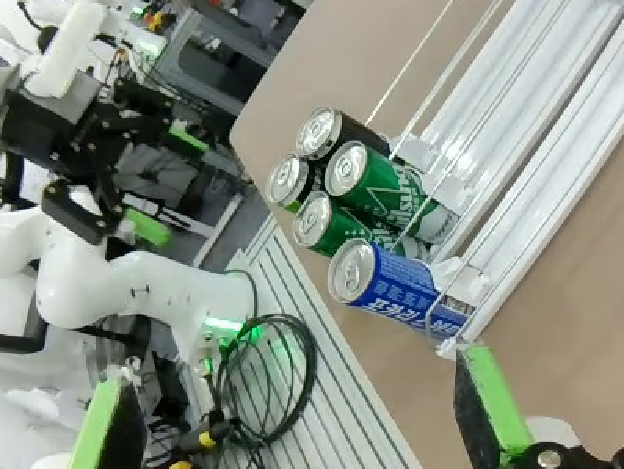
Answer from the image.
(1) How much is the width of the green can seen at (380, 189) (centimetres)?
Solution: About 5.4 centimetres, judging by the image.
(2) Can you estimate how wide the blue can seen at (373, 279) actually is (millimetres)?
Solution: The blue can seen at (373, 279): about 50 millimetres.
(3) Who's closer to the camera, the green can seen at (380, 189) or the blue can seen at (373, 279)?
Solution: Should be the blue can.
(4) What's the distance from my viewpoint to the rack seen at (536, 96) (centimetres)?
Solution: That's 52.7 centimetres.
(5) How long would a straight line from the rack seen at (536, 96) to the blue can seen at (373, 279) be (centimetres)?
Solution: Somewhere around 26.1 centimetres.
